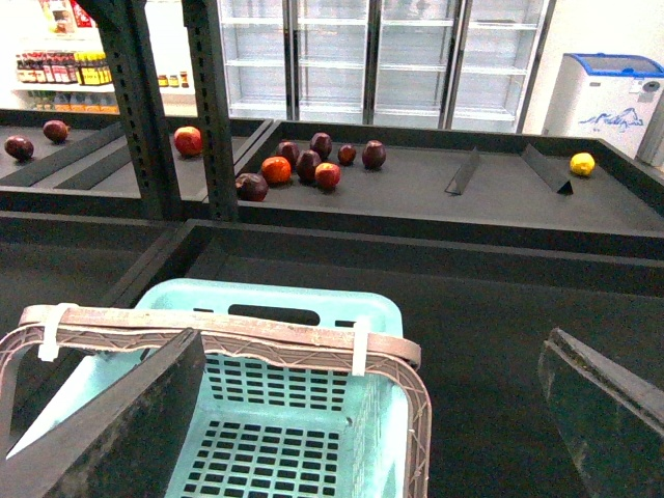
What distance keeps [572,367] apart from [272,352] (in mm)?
191

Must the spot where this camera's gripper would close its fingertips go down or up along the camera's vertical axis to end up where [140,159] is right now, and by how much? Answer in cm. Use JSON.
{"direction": "up", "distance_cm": 21.4}

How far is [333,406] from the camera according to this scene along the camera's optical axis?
0.532 metres

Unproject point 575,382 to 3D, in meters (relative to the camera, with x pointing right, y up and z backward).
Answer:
(0.052, -0.027, -0.087)

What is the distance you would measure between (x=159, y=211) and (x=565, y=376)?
3.032ft

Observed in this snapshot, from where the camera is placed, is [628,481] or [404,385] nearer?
[628,481]

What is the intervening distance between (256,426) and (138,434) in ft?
1.634

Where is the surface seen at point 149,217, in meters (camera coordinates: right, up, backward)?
(-0.405, 0.081, -0.916)

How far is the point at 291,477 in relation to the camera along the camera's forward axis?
47.2 centimetres

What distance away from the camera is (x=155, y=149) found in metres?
0.845

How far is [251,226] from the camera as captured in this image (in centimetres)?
88.1

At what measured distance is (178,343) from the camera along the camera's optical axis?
92 millimetres

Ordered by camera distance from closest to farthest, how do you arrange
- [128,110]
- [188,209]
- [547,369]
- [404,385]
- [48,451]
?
[48,451], [547,369], [404,385], [128,110], [188,209]

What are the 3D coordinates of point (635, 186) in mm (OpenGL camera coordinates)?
(905, 202, -1222)

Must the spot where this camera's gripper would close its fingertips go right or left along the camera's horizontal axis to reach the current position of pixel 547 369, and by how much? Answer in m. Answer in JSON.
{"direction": "right", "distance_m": 0.042}

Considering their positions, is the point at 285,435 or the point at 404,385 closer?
the point at 404,385

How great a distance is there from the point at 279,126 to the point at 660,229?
4.021 feet

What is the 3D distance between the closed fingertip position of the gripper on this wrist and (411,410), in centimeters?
16.8

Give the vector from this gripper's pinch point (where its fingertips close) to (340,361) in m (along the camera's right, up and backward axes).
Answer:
(-0.004, -0.044, -0.151)

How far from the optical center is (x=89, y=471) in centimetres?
6.1

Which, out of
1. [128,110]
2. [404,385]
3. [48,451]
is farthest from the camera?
[128,110]

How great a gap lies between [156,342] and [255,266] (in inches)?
23.62

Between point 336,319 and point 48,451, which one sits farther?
point 336,319

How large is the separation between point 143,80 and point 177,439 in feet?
2.772

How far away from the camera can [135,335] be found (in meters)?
0.265

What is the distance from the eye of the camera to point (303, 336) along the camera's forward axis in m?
0.252

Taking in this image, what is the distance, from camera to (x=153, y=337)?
0.865ft
